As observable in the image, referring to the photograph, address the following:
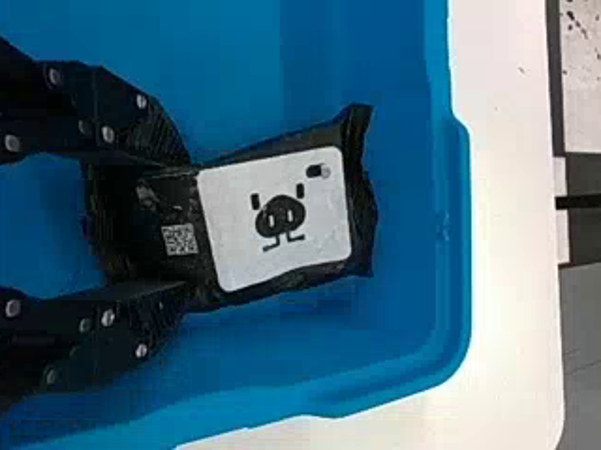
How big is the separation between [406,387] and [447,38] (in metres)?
0.162

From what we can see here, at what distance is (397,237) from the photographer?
0.673 ft

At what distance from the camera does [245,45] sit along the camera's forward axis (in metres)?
0.220

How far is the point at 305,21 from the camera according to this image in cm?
23.3

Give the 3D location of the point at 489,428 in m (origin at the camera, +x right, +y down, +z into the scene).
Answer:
(0.141, 0.152, 0.295)

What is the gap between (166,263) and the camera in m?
0.182

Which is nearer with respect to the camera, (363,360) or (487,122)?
(363,360)

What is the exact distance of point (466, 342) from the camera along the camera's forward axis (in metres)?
0.182

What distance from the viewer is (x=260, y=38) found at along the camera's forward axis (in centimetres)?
22.4

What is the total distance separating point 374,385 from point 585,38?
2002 mm

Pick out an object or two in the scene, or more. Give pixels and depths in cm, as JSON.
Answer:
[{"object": "black package", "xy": [363, 201], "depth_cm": 21.1}]

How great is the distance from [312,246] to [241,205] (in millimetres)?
41

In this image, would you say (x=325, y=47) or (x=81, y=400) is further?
(x=325, y=47)

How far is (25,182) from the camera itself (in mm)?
181

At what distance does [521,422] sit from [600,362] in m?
1.755

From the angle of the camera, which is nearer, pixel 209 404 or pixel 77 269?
pixel 209 404

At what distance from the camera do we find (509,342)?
30.4cm

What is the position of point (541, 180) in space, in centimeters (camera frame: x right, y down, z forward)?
(19.8, -3.6, 32.2)
